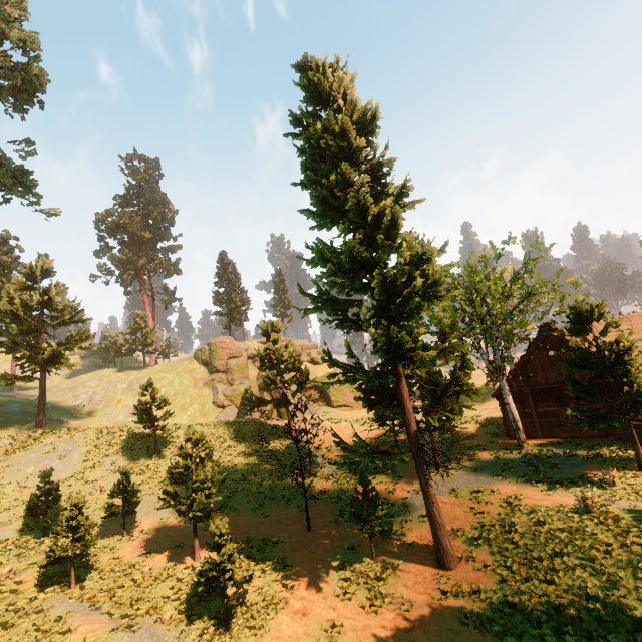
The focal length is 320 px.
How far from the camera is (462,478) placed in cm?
1900

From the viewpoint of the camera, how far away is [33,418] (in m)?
32.2

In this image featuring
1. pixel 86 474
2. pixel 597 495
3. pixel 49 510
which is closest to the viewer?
pixel 597 495

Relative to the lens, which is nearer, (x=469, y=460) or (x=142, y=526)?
(x=142, y=526)

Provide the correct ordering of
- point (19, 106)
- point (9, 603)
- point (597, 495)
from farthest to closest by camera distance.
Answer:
1. point (19, 106)
2. point (597, 495)
3. point (9, 603)

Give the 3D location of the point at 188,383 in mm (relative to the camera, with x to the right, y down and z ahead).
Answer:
(-17093, 8063, 41281)

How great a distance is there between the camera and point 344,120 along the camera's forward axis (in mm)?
13570

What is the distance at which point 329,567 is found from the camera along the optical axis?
14508mm

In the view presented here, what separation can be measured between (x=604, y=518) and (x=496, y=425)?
17.0 meters

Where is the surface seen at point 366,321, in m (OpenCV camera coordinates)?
(1.85, 0.02, 13.04)

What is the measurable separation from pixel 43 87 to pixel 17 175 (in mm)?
12553

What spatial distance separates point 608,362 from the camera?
15727 mm

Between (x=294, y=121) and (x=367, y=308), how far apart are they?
33.7 feet

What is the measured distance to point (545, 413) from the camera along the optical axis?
23344 millimetres

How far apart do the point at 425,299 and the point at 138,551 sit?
18975 millimetres

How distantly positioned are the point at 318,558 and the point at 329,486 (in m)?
7.00

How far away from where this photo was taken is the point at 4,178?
28703 millimetres

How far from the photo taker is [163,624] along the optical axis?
11.8 metres

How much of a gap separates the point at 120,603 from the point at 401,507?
13573 millimetres

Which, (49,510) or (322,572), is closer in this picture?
(322,572)

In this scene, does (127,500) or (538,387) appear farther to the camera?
(538,387)

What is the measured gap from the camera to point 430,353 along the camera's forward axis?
1048 cm

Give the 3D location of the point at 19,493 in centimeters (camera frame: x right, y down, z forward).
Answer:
(-2032, 1160, 2164)
